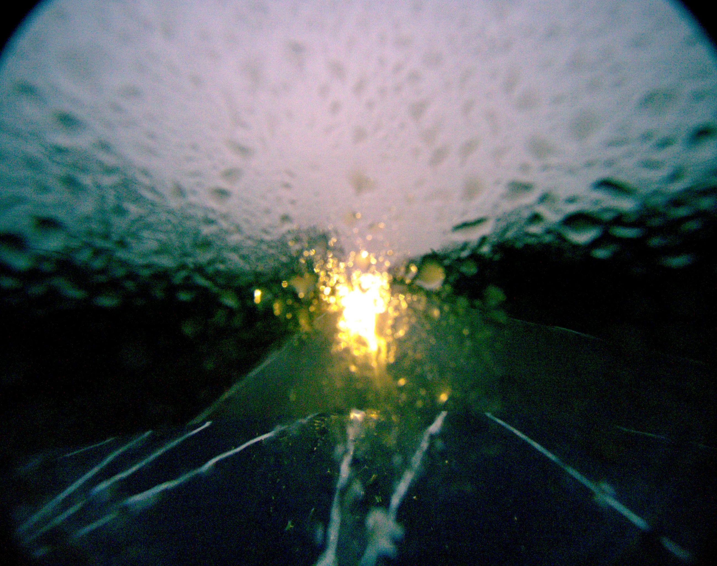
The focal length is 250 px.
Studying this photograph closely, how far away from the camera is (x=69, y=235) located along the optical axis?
2761 cm

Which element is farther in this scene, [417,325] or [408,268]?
[408,268]

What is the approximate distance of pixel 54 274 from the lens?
575cm

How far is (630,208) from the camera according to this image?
11.5 metres

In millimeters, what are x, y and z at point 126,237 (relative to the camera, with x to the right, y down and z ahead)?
(-26791, -5553, 28855)

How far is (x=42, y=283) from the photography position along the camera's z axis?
5554 millimetres

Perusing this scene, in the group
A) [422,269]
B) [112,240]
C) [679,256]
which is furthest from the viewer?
[422,269]

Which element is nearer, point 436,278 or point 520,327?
point 520,327

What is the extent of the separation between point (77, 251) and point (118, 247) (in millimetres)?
5052

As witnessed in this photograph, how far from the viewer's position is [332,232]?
67562mm

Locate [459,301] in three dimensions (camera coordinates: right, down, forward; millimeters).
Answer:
(7840, 1281, 19887)

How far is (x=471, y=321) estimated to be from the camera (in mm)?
10165

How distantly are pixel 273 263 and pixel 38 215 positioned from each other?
3749cm

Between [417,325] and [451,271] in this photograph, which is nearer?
[417,325]

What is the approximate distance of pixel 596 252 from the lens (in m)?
11.4

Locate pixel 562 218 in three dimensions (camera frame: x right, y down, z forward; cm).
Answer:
(1194, -399, 1484)

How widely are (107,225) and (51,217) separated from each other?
736 cm

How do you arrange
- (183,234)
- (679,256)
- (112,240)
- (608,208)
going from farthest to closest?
(183,234) > (112,240) > (608,208) > (679,256)

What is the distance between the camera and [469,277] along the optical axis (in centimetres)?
2490

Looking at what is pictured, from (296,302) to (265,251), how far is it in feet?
113

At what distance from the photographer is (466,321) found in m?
10.2

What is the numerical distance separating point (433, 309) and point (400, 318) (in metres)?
3.91

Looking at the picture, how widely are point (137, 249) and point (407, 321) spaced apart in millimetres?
32486
